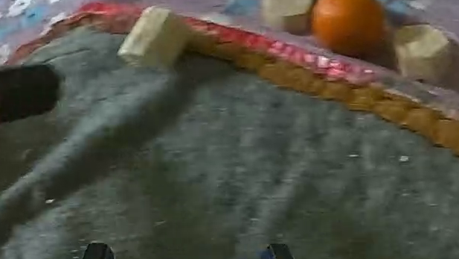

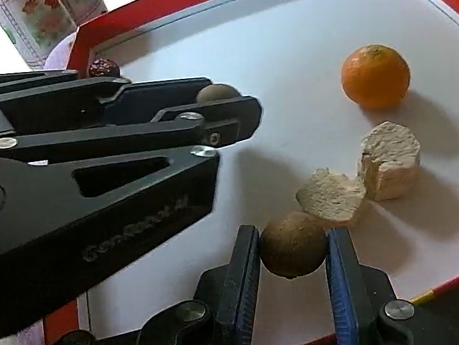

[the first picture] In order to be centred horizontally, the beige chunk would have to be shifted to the right.
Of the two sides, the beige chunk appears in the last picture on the right.
